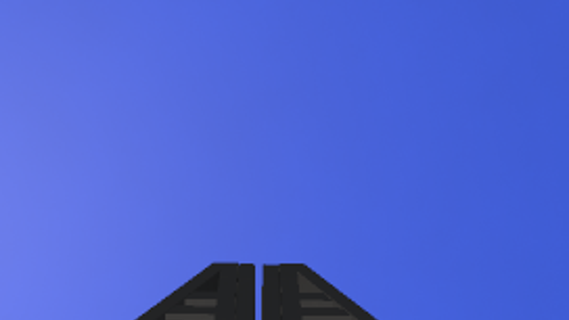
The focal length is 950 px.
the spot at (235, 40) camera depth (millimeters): 273
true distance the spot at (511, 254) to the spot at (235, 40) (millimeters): 104
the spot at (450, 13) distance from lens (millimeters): 272
